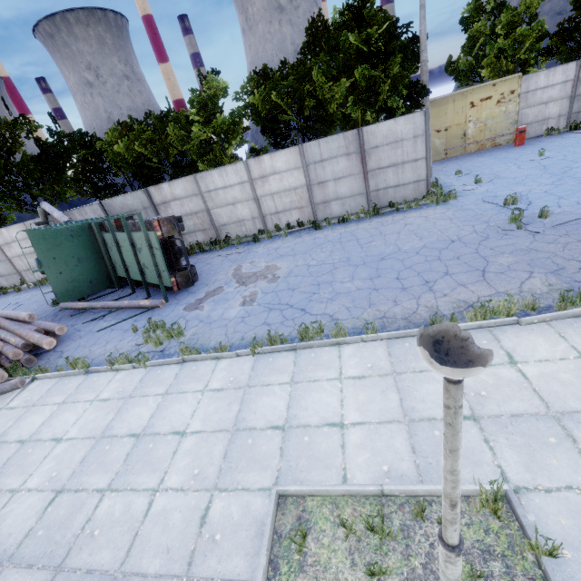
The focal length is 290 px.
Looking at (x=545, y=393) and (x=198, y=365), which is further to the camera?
(x=198, y=365)

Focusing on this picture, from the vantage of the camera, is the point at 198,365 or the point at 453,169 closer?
the point at 198,365

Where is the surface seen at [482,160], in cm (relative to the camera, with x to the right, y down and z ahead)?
(1168, -792, 1767)

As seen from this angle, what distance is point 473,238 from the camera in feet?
30.6

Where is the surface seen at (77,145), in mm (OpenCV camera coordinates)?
(-13752, -9353, 18766)

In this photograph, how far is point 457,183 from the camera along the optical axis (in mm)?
14836

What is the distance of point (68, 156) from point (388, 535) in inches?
988

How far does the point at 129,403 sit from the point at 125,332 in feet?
12.5

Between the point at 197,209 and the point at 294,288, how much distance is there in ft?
29.9

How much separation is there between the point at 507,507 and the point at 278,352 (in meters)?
4.61

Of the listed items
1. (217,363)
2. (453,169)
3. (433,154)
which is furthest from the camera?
(433,154)

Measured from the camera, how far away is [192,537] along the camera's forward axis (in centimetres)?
395

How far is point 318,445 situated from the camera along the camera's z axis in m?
4.64

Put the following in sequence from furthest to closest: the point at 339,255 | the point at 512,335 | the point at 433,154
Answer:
1. the point at 433,154
2. the point at 339,255
3. the point at 512,335

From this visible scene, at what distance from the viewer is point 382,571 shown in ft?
10.2

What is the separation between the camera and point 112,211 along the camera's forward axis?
16141 millimetres

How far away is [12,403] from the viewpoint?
784cm

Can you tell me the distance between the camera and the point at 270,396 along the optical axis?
5773 millimetres

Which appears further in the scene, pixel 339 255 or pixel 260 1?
pixel 260 1

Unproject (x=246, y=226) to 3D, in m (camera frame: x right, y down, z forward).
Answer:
(-2.39, -3.48, 15.78)

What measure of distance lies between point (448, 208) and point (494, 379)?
9.39 m

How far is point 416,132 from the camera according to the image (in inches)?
500

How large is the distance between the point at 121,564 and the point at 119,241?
1103 centimetres
